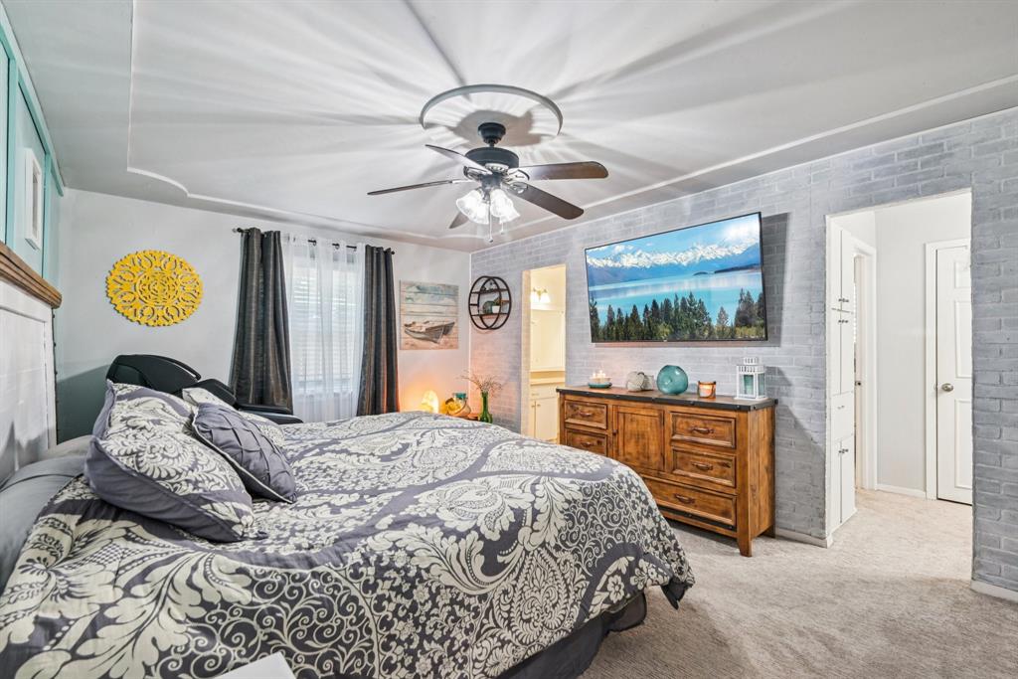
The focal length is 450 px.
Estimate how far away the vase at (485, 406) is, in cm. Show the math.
Endpoints: (485, 390), (485, 422)
Real size ≈ 32.8 cm
Apparent size = 422 - 390 = 32 px
Distance from the camera = focal length · real size / apparent size = 450 · 32.8 / 32 = 461.2 cm
